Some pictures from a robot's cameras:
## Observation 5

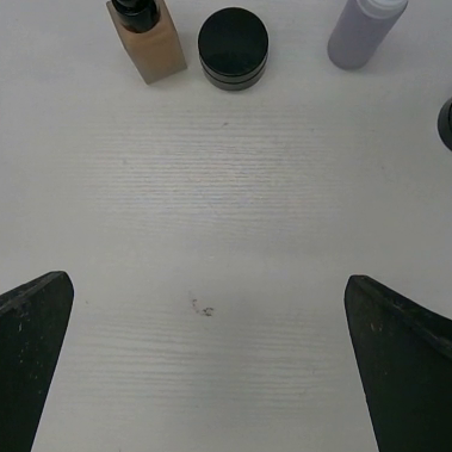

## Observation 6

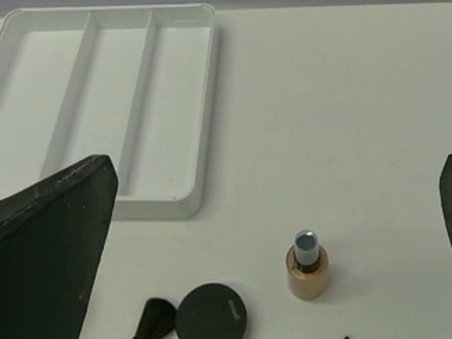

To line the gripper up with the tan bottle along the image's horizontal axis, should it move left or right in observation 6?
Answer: right
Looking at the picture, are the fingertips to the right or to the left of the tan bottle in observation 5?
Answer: right
